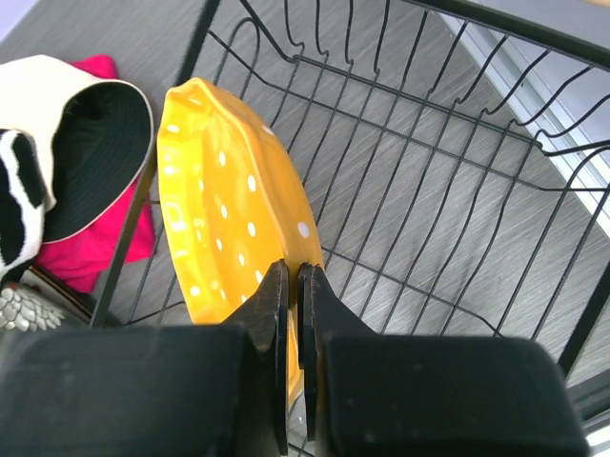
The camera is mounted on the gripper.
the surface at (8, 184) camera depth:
40.4 cm
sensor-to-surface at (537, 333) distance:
34.4 cm
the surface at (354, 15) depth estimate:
37.7 cm
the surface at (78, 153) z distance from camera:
41.6 cm
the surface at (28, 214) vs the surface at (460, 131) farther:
the surface at (28, 214)
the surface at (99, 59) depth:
43.2 cm
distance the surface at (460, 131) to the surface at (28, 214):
47.1 cm
